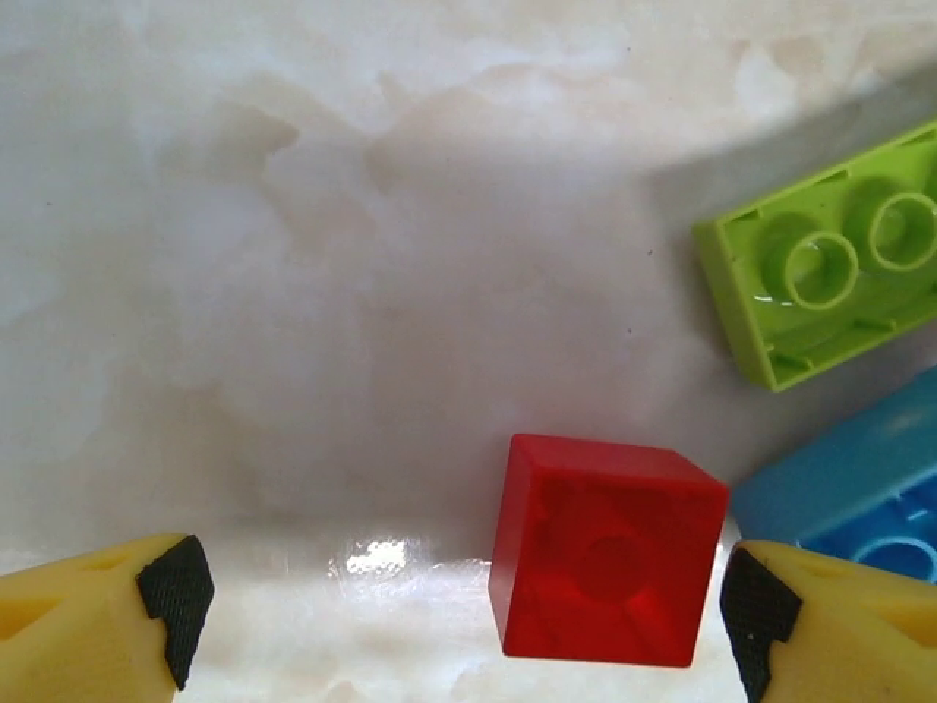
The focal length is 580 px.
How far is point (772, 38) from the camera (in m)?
0.102
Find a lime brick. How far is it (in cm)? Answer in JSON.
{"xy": [827, 271], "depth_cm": 10.0}
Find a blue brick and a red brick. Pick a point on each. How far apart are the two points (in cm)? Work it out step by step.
Blue brick: at (849, 484), depth ≈ 9.3 cm
Red brick: at (608, 549), depth ≈ 9.4 cm
Difference in the image plane ≈ 4.1 cm
Depth difference = 9.4 - 9.3 = 0.1 cm
Distance = √(difference in the image plane² + depth difference²) = √(4.1² + 0.1²) = 4.1 cm
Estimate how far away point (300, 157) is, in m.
0.099
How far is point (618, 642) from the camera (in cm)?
9.4
